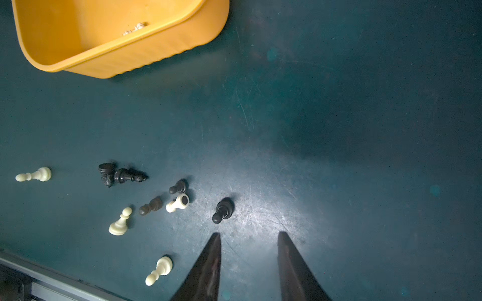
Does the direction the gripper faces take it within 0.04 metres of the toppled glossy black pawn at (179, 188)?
No
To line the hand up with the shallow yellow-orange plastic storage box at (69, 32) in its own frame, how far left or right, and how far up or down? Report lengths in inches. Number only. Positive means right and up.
(-9.4, 4.5)
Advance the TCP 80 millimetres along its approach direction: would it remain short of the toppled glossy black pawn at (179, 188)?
Yes
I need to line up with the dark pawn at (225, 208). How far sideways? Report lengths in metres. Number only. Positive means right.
-0.024
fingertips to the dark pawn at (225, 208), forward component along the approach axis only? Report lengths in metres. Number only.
0.091
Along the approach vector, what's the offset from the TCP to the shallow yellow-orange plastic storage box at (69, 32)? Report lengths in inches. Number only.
8.0
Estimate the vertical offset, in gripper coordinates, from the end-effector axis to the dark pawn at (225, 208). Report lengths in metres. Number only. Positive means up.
-0.066
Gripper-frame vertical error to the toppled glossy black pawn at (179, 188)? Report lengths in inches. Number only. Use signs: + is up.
-2.2
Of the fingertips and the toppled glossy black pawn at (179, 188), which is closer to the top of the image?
The toppled glossy black pawn at (179, 188)
